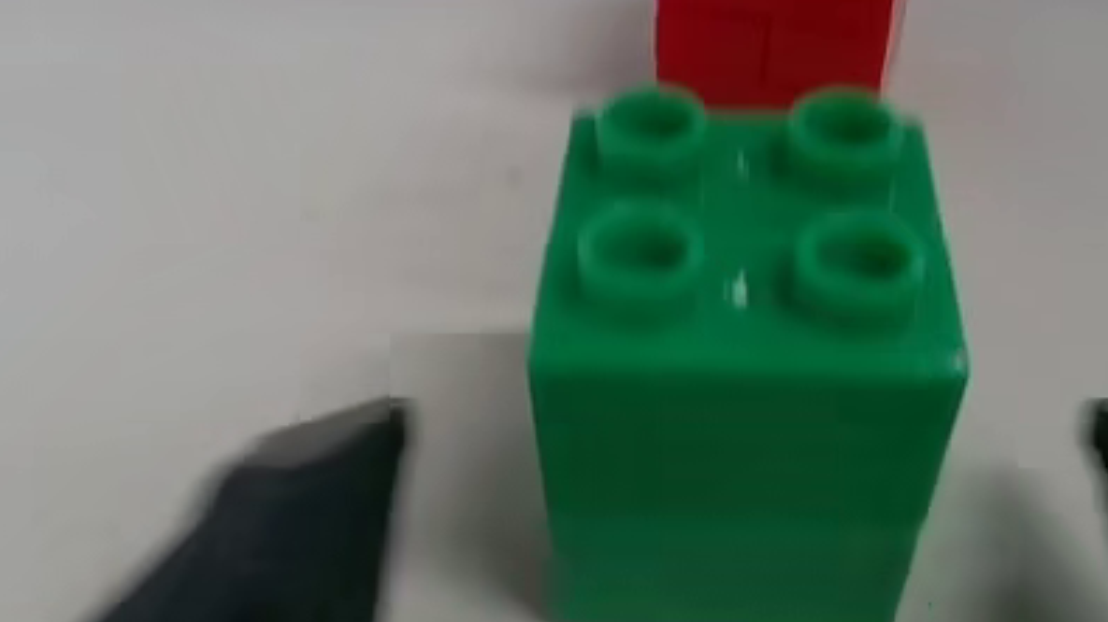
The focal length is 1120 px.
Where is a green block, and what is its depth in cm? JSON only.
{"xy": [750, 365], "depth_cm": 7.8}
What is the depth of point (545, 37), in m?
0.164
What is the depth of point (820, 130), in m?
0.096
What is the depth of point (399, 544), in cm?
10.4
